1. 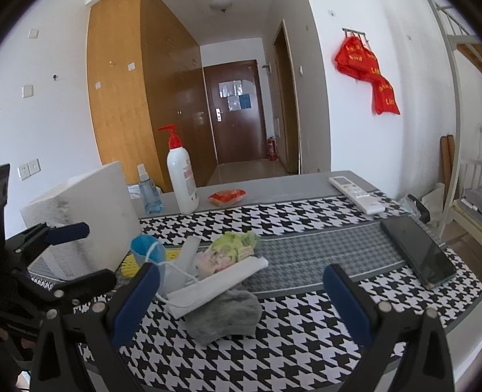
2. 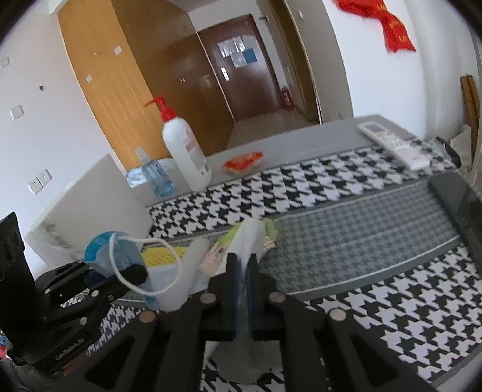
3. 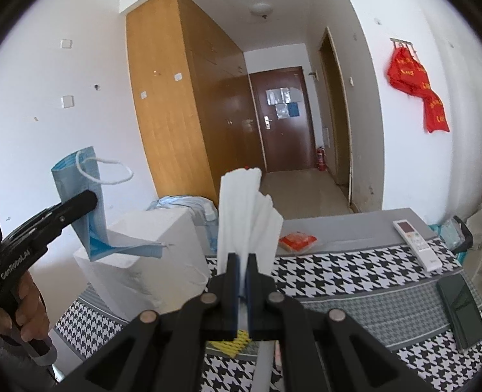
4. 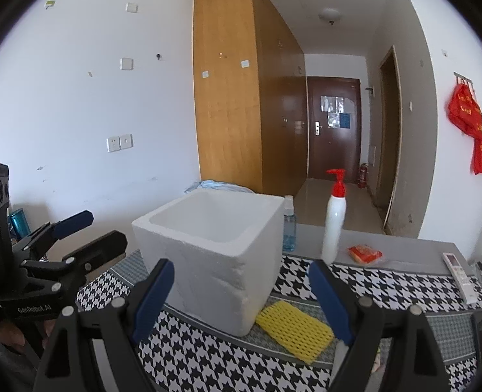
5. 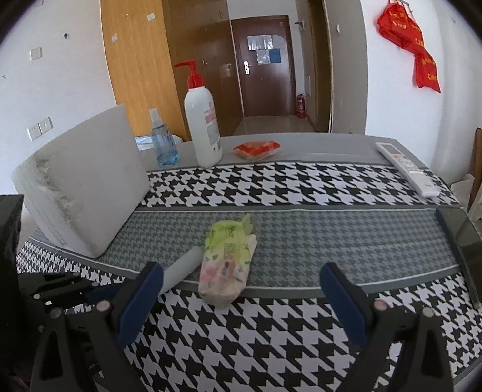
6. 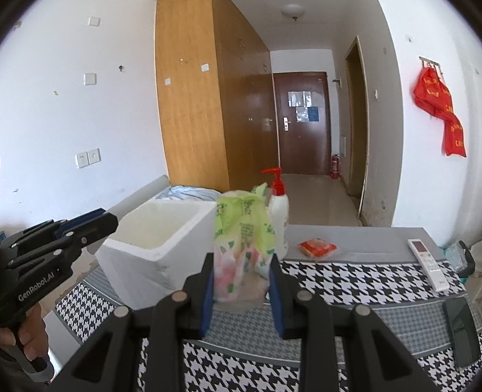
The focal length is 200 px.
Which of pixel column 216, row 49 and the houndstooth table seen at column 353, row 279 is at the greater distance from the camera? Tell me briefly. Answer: Pixel column 216, row 49 is the more distant one.
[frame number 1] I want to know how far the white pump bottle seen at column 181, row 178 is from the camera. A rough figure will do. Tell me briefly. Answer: Around 398 millimetres.
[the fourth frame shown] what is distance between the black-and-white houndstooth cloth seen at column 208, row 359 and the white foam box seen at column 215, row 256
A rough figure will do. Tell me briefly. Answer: Around 164 millimetres.
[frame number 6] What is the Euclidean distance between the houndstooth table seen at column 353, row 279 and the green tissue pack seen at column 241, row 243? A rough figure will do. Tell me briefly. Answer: roughly 340 millimetres
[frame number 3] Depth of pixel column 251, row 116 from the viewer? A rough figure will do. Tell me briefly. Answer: It's about 3169 millimetres away.
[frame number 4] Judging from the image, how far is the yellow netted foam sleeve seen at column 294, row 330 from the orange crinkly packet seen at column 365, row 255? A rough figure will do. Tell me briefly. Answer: 246 millimetres or so.
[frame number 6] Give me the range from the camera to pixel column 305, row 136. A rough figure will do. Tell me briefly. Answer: Around 3519 millimetres.
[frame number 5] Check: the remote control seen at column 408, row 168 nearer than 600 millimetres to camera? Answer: yes
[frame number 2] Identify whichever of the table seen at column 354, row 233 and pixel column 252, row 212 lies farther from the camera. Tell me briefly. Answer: Pixel column 252, row 212.
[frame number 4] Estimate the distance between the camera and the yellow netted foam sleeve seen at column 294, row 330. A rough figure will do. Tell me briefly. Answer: Estimated at 223 millimetres.
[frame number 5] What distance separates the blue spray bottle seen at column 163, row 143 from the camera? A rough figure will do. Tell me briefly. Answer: That's 375 millimetres.
